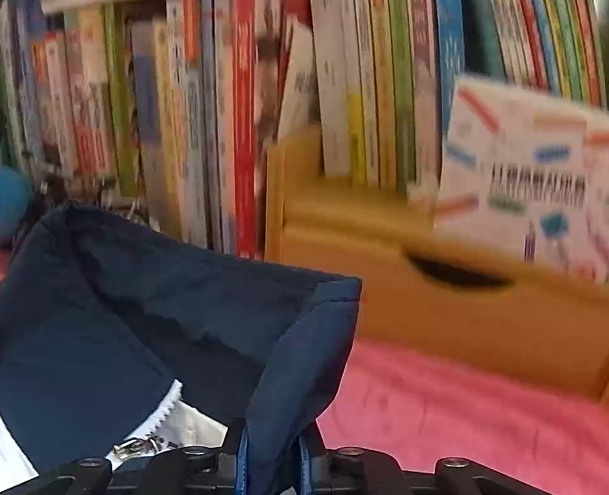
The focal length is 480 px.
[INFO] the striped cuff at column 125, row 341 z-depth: not in this picture
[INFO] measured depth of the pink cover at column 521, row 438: 24.0 centimetres
